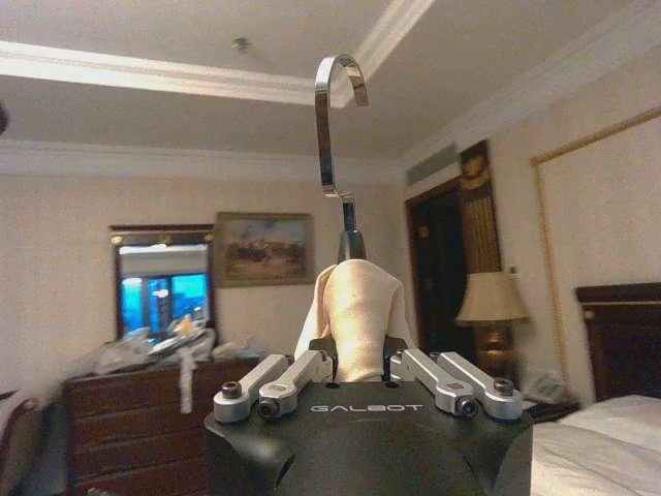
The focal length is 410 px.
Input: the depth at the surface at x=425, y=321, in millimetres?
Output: It's about 3762mm away.
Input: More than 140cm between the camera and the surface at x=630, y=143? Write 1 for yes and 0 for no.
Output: 1
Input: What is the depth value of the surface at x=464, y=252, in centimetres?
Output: About 350.6cm from the camera.
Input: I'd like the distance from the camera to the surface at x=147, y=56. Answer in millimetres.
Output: 2217mm, roughly.
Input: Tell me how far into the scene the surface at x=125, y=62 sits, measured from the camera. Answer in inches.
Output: Estimated at 87.7in.
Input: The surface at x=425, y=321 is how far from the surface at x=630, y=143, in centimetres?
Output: Roughly 220.9cm in a straight line.
